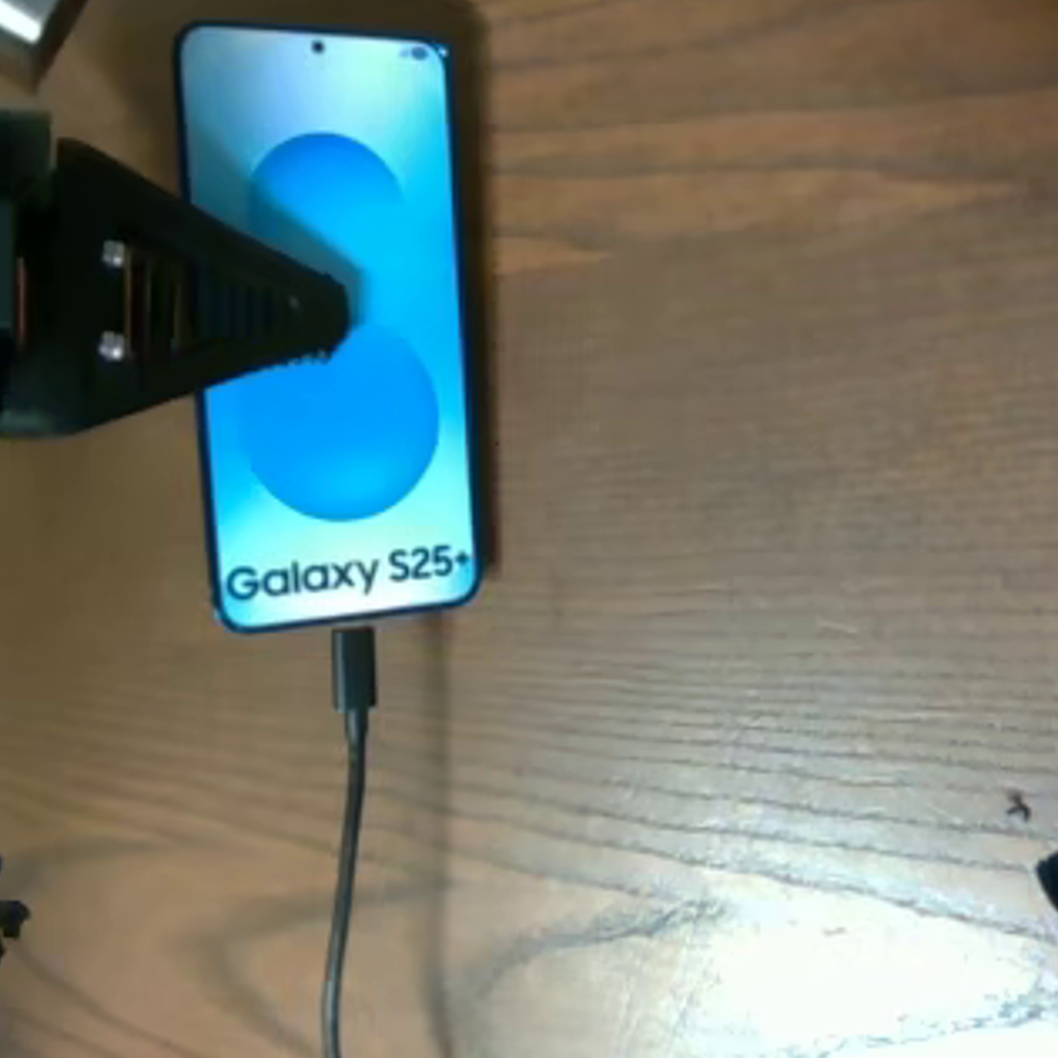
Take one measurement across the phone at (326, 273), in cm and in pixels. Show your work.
Actual size ≈ 15.6 cm
Edge pixels: (310, 30), (351, 618)
Apparent size = √((351 - 310)² + (618 - 30)²) = 589 px
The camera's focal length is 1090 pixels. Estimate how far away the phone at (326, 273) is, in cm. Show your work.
Distance = focal length · actual size / apparent size = 1090 · 15.6 / 589 = 28.9 cm
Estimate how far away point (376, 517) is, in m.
0.292
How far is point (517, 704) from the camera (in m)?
0.318
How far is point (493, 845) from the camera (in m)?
0.322
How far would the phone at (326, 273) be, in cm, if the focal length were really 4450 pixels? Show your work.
Distance = focal length · actual size / apparent size = 4450 · 15.6 / 589 = 117.9 cm
